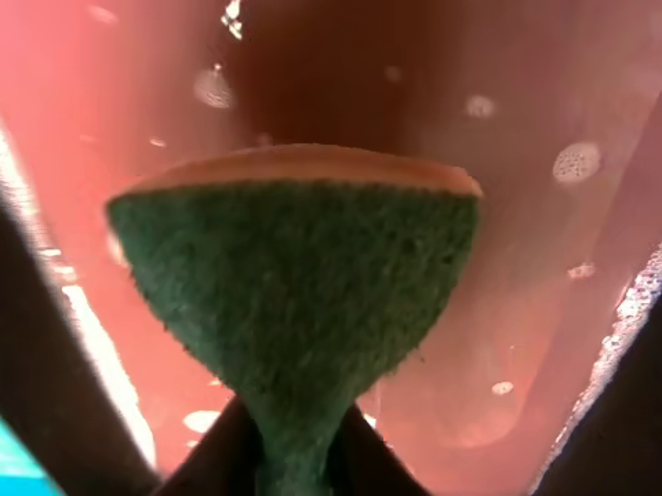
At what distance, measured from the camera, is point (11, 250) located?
0.114 metres

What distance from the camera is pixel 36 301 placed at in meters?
0.125

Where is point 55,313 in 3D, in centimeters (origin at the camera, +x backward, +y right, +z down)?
(-13.3, -8.6, 2.1)

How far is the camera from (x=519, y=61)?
0.297 feet

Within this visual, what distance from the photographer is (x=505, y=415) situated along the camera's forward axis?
0.170 meters

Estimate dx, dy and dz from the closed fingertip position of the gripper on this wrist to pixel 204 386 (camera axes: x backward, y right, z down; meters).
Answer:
(-0.071, -0.039, 0.018)

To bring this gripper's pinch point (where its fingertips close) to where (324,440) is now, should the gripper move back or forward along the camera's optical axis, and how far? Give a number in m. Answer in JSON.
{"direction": "back", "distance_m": 0.023}

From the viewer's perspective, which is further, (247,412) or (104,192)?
(104,192)

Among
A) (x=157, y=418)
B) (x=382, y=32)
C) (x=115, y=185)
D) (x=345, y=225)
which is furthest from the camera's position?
(x=157, y=418)

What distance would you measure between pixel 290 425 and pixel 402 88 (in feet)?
0.226

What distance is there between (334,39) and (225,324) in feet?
0.196

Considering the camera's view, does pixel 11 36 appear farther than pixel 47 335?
No

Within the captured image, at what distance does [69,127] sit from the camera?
10.0cm

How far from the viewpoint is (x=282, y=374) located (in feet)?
0.219

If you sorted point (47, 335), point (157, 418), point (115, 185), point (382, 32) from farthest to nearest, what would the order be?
point (157, 418), point (47, 335), point (115, 185), point (382, 32)

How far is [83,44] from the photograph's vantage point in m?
0.089

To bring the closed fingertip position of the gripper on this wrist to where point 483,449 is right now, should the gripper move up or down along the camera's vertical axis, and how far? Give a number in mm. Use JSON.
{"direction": "down", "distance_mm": 48}

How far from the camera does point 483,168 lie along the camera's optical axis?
0.106m

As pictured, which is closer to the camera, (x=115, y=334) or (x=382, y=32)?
(x=382, y=32)

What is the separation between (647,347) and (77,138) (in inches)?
6.35

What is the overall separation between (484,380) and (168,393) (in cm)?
11.6

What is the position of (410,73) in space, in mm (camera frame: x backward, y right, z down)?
(-92, 16, -35)

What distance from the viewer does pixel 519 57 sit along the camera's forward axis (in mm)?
90

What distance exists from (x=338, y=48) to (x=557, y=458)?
175 mm

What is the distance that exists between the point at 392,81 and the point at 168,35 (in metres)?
0.047

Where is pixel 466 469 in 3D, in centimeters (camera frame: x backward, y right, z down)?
(-19.8, 5.8, 9.5)

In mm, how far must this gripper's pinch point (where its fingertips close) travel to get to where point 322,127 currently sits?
62
